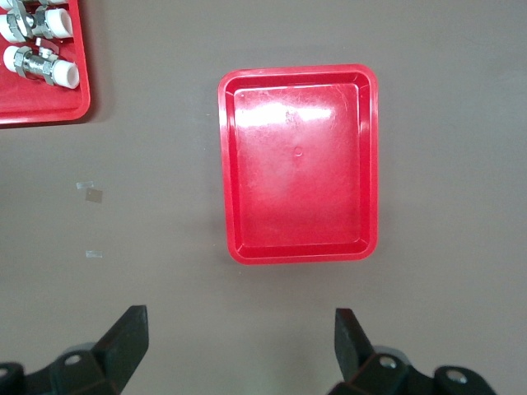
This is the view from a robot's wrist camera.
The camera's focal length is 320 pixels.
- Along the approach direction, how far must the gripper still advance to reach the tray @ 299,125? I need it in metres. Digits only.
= 0.409
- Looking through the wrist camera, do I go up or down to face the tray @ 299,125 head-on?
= up
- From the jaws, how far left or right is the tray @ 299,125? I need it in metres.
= right 0.073
